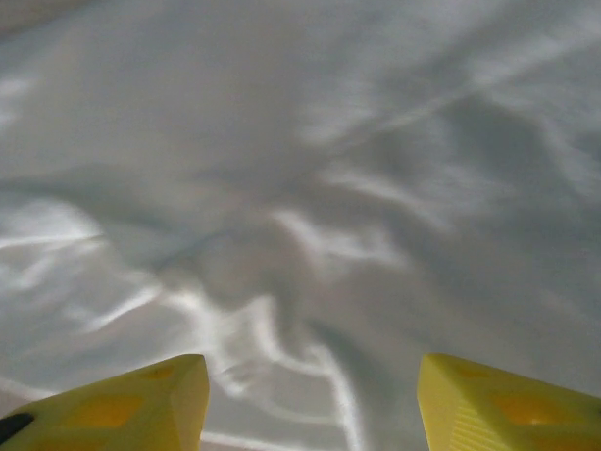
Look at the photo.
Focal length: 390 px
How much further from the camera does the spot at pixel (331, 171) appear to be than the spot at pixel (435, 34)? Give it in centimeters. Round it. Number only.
3
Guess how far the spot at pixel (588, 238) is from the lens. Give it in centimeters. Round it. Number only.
11
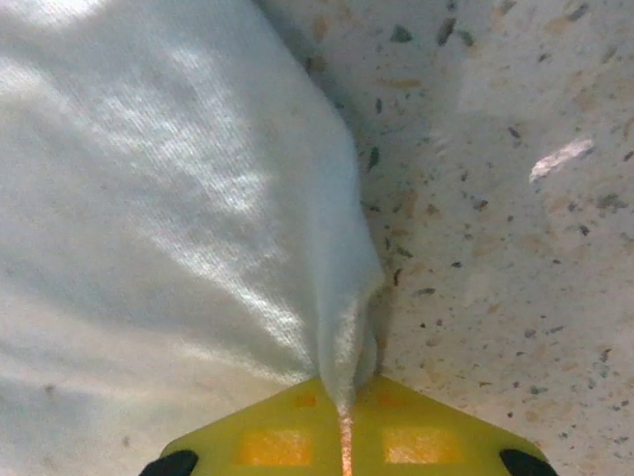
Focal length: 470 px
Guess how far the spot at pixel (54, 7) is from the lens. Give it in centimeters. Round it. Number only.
6
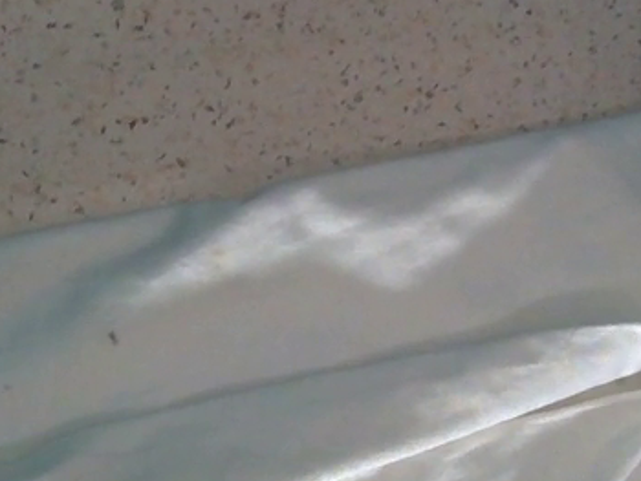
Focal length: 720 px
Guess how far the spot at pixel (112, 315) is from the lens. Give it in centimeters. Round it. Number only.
21
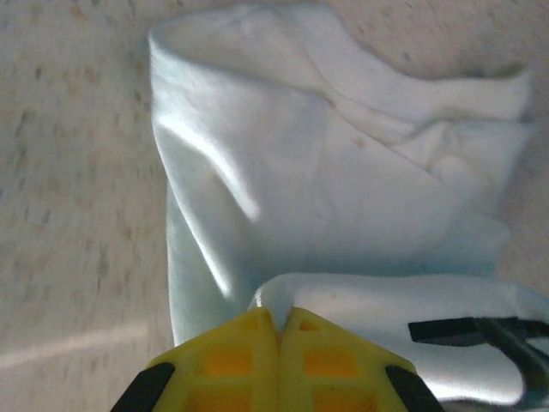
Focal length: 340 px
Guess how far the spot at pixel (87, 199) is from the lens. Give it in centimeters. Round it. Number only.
11
